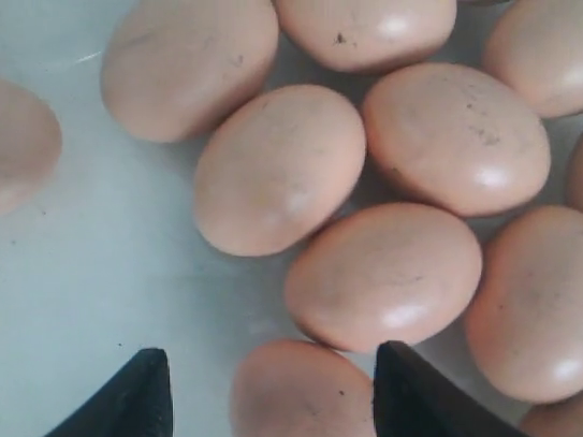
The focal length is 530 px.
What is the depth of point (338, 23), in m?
0.15
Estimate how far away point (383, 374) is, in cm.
11.0
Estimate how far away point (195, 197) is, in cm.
15.0
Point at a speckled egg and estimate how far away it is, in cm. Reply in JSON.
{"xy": [455, 136], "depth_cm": 14.5}
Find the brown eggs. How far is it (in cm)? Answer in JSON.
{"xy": [308, 435], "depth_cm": 13.2}
